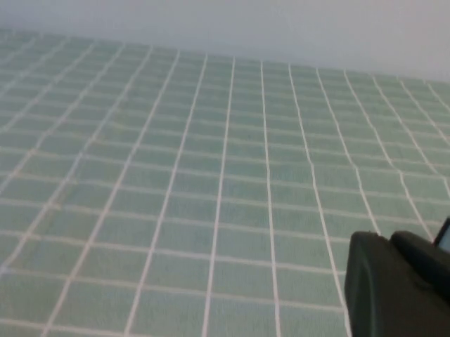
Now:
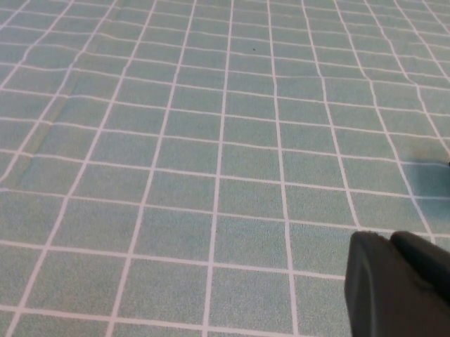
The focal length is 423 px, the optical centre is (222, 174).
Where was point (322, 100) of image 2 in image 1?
[311, 185]
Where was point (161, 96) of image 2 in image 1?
[162, 181]
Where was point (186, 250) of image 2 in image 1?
[180, 332]
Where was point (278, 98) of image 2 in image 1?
[271, 183]
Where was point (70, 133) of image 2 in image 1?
[76, 216]
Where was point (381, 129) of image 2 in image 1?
[367, 213]
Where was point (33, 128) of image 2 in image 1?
[41, 212]
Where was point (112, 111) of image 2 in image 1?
[116, 195]
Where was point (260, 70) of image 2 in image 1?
[254, 156]
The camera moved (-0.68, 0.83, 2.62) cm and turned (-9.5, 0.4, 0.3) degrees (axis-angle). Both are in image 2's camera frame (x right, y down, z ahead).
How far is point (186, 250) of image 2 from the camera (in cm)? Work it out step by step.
Same point in image 1: (180, 332)
Lens distortion: small
Without the rotation = (180, 332) rotated by (9.5, -0.4, -0.3) degrees = (180, 256)
Disparity in x = 180 - 186 = -6 px, too small to triangulate
Estimated depth: about 26.1 cm
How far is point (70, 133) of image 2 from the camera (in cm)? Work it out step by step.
Same point in image 1: (76, 216)
Lens distortion: small
Without the rotation = (76, 216) rotated by (9.5, -0.4, -0.3) degrees = (73, 146)
Disparity in y = 146 - 133 = 13 px
Pixels from centre = 146 - 174 = -28 px
Depth = (focal length * move down - pixels from centre * move ahead) / disparity = (423 * 0.83 - (-28) * 2.62) / 13 = (351.09 - (-73.36)) / 13 = 424.45 / 13 = 32.6 cm
